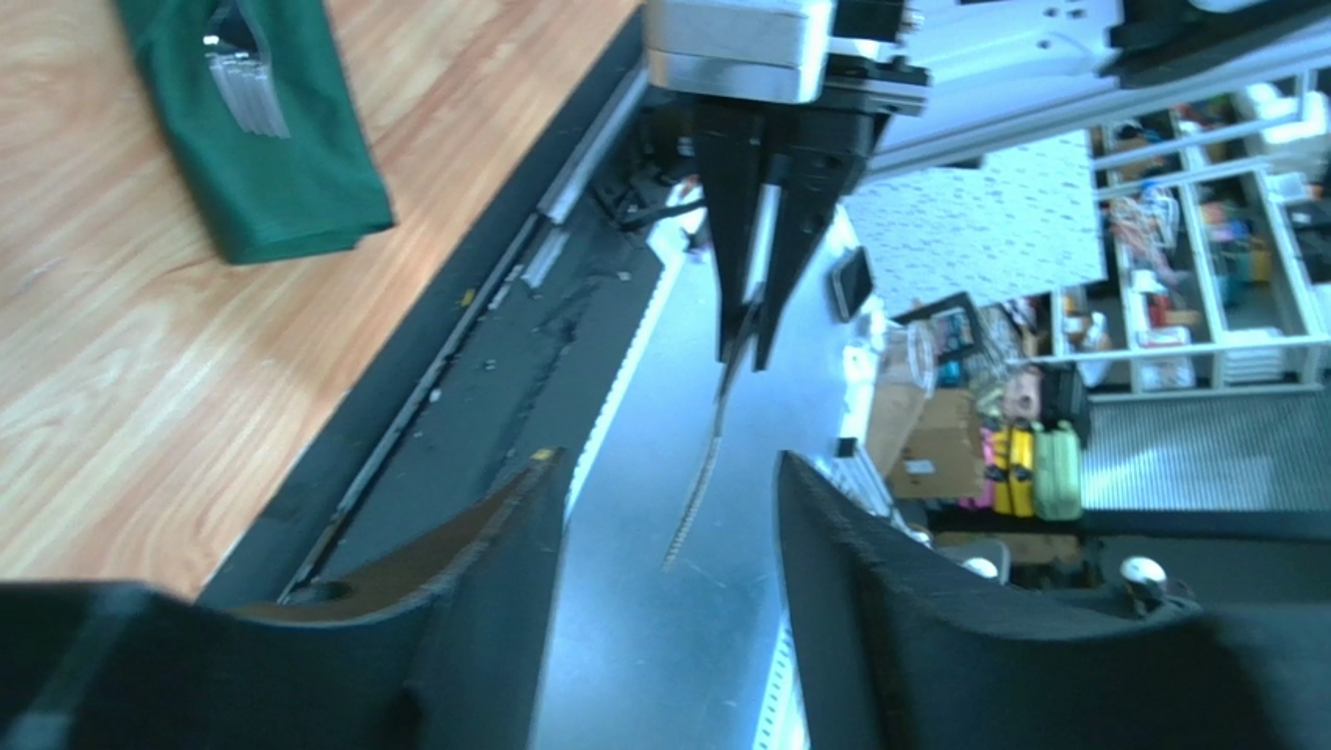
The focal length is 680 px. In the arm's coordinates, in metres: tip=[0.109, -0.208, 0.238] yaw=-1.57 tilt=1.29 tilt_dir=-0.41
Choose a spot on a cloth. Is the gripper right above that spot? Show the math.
Cloth: pixel (288, 191)
Going straight down, the gripper lands at: (222, 482)
Gap right in the image ≈ -0.001 m
Gap up in the image ≈ 0.127 m
Image right, in the arm's axes = (cos(yaw), sin(yaw)) = (cos(-1.57), sin(-1.57)) = (0.001, -1.000)
Image up, in the arm's axes = (-sin(yaw), cos(yaw)) = (1.000, 0.001)
Move = gap right * image right + gap up * image up = -0.001 * (0.001, -1.000) + 0.127 * (1.000, 0.001) = (0.127, 0.001) m
Goal = tip + move = (0.109, -0.208) + (0.127, 0.001) = (0.236, -0.207) m
Distance to move = sqrt(0.127^2 + 0.001^2) = 0.127 m
Lined up (within 0.02 m)? 0.127 >= 0.02, so no
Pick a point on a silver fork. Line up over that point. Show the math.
Silver fork: pixel (238, 58)
Going straight down, the gripper lands at: (222, 482)
Gap right in the image ≈ -0.024 m, after correcting for the viewing angle (in raw pixels, the point is right of the landing spot)
Gap up in the image ≈ 0.186 m
Image right, in the arm's axes = (cos(yaw), sin(yaw)) = (cos(-1.57), sin(-1.57)) = (0.001, -1.000)
Image up, in the arm's axes = (-sin(yaw), cos(yaw)) = (1.000, 0.001)
Move = gap right * image right + gap up * image up = -0.024 * (0.001, -1.000) + 0.186 * (1.000, 0.001) = (0.186, 0.024) m
Goal = tip + move = (0.109, -0.208) + (0.186, 0.024) = (0.295, -0.184) m
Distance to move = sqrt(0.186^2 + 0.024^2) = 0.188 m
Already lined up (within 0.02 m)? 0.188 >= 0.02, so no
